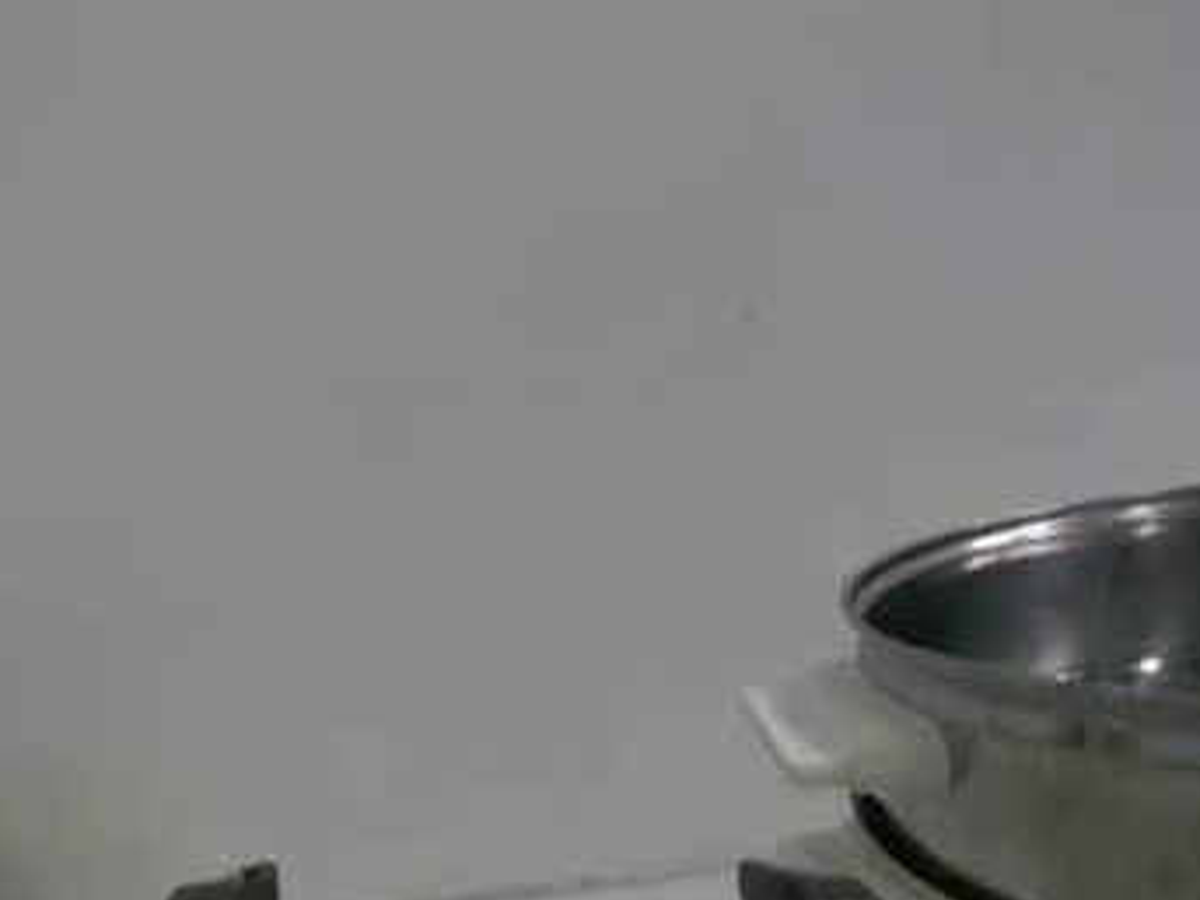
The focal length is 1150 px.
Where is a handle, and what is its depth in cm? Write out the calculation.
Position in the image: (848, 737)
Edges: (757, 728), (939, 728)
Apparent size = 939 - 757 = 182 px
Physical size ≈ 5.5 cm
Distance = focal length · physical size / apparent size = 1150 · 5.5 / 182 = 34.8 cm
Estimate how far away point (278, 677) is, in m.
0.675
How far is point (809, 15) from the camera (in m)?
0.603
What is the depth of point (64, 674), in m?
0.675
